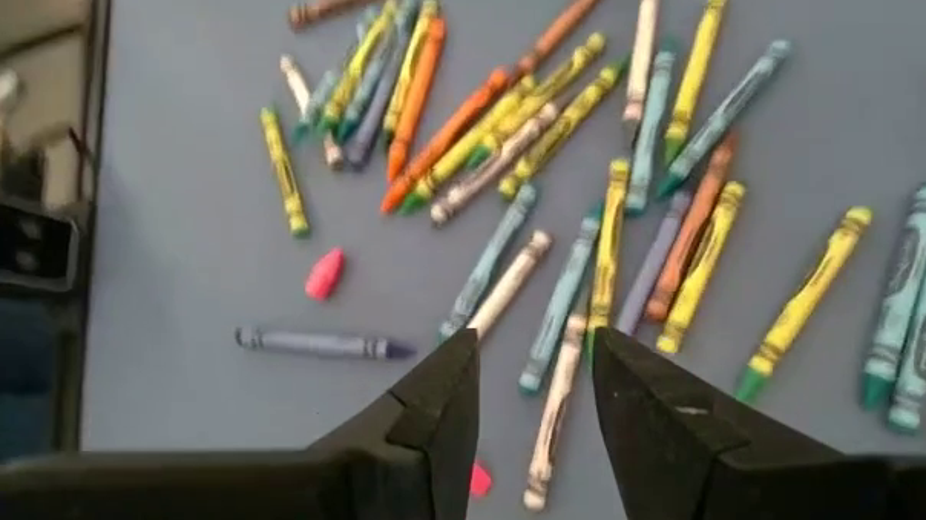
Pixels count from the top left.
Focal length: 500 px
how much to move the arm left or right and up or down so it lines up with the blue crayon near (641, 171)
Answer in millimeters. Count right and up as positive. (55, 19)
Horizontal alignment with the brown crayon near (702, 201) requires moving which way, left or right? right
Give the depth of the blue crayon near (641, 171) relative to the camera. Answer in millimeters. 218
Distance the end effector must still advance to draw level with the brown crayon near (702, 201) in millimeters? 111
